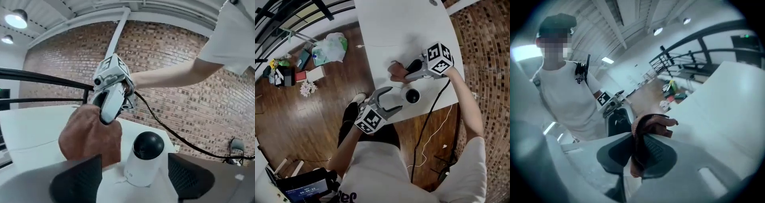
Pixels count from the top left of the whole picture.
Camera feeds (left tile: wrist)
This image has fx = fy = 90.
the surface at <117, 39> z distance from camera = 121 cm
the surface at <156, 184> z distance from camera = 13 cm
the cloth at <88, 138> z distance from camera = 13 cm
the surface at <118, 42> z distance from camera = 136 cm
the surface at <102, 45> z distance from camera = 143 cm
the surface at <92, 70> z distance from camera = 147 cm
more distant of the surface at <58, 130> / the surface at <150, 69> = the surface at <150, 69>
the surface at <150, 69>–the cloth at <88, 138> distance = 128 cm
